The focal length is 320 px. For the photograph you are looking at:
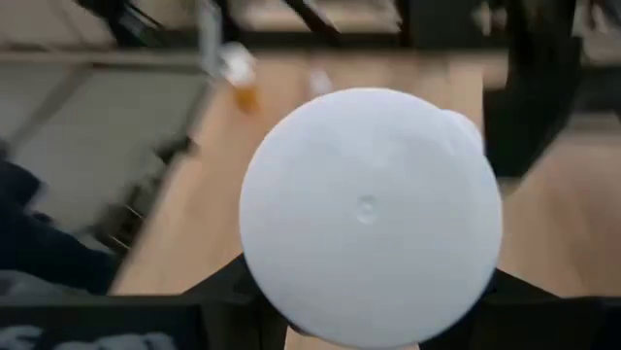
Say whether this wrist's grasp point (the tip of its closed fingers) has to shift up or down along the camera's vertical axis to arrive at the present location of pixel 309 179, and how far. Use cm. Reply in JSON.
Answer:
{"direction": "up", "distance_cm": 1.8}

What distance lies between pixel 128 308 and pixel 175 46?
29.29 inches

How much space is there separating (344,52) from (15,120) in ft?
7.54

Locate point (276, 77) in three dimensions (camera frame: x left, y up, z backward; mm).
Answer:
(68, 190, -602)

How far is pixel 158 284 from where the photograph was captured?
37.5cm

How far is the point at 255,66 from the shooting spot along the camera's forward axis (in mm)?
628

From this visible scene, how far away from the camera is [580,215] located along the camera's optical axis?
38.7 cm

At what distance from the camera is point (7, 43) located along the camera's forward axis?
2261mm

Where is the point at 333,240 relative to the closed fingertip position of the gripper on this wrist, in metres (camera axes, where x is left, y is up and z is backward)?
(0.007, 0.008, 0.058)

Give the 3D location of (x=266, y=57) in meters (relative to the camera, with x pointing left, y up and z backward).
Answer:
(0.093, 0.244, -0.644)

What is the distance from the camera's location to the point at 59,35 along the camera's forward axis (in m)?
2.18

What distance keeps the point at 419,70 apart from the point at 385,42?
3.77 inches

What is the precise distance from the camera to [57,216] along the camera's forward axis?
146.1 cm

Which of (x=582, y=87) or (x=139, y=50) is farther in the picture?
(x=139, y=50)

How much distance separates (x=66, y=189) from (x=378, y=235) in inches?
76.93

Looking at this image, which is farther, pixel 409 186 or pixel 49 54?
pixel 49 54

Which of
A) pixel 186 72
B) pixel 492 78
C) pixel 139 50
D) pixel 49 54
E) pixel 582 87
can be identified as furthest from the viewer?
pixel 49 54

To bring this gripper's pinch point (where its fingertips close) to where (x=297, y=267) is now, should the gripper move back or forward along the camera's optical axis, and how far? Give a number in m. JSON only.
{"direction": "back", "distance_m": 0.057}

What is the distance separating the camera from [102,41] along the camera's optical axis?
2206 mm

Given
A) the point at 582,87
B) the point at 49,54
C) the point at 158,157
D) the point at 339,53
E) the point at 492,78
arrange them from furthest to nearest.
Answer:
the point at 49,54
the point at 339,53
the point at 492,78
the point at 158,157
the point at 582,87

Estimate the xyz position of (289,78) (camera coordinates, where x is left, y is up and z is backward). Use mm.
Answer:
(41, 186, -596)

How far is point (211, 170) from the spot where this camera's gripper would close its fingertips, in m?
0.40

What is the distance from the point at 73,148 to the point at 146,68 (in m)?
0.75

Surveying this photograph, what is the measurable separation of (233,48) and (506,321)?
2.233 feet

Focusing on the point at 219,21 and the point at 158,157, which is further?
the point at 219,21

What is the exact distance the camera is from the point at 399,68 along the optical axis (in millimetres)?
589

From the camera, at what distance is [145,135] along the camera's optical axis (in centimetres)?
175.5
